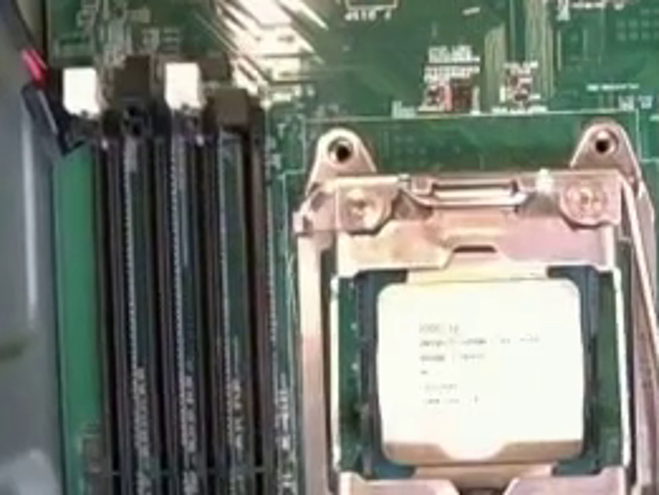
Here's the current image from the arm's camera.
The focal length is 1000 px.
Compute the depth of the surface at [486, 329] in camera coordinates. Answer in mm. 203 millimetres.
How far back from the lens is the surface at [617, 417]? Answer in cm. 20.2 centimetres.
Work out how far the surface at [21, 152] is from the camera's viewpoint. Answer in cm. 21.2 centimetres.
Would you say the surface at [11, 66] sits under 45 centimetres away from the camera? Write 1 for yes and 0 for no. 1
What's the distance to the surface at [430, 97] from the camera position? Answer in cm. 21.2 centimetres.
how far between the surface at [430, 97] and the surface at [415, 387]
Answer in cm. 6.1 centimetres.
